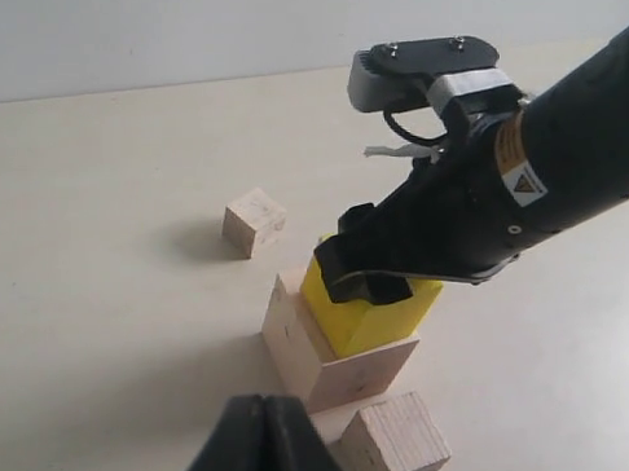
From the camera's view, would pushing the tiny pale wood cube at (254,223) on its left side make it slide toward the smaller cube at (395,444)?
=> yes
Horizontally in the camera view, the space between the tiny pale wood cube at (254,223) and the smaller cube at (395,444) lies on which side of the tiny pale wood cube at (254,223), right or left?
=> right
